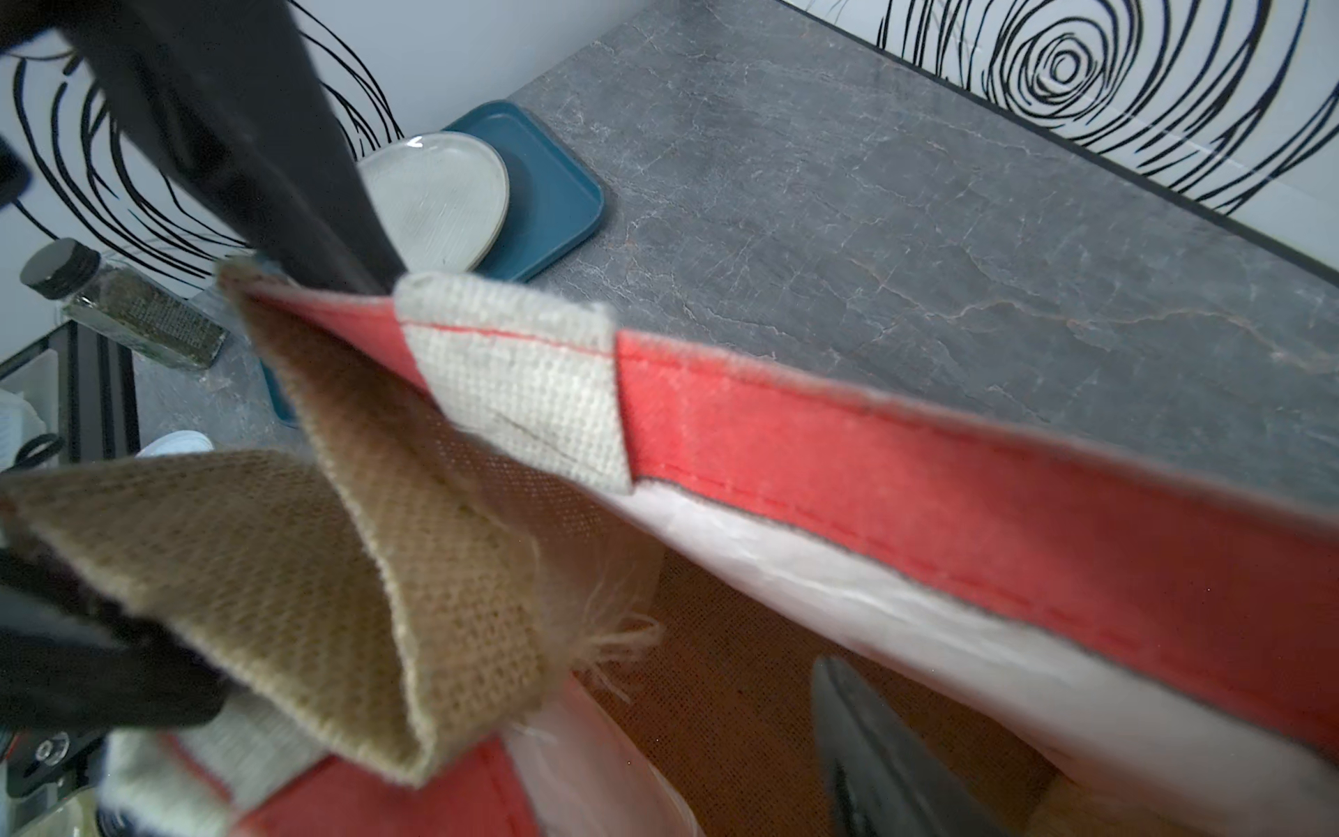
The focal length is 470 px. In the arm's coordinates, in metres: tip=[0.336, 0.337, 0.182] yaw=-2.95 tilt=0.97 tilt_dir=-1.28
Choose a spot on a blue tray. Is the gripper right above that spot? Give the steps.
Blue tray: pixel (555, 207)
Where the gripper would land: (706, 687)
Error right in the image ≈ -0.116 m
Error up in the image ≈ 0.341 m
Image right, in the arm's axes = (cos(yaw), sin(yaw)) = (cos(-2.95), sin(-2.95)) = (-0.982, -0.190)
Image up, in the arm's axes = (-sin(yaw), cos(yaw)) = (0.190, -0.982)
Move = error right * image right + error up * image up = -0.116 * (-0.982, -0.190) + 0.341 * (0.190, -0.982) = (0.179, -0.313) m
Target = tip + move = (0.336, 0.337) + (0.179, -0.313) = (0.515, 0.024) m
Length of the move = sqrt(0.179^2 + (-0.313)^2) = 0.361 m
Lined up (within 0.02 m)? 0.361 >= 0.02, so no
